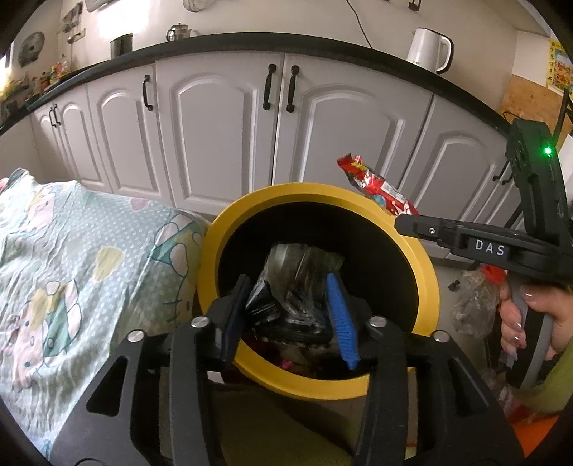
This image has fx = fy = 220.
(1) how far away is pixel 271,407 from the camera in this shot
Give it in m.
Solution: 0.194 m from the camera.
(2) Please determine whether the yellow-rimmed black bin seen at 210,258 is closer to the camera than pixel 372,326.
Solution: No.
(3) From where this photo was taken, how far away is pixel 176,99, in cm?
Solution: I'd estimate 52.1 cm.
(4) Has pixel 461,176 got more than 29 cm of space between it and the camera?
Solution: Yes.
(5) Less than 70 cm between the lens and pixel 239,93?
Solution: Yes.
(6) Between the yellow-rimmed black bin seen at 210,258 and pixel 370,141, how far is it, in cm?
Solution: Around 52.7 cm, point to point.
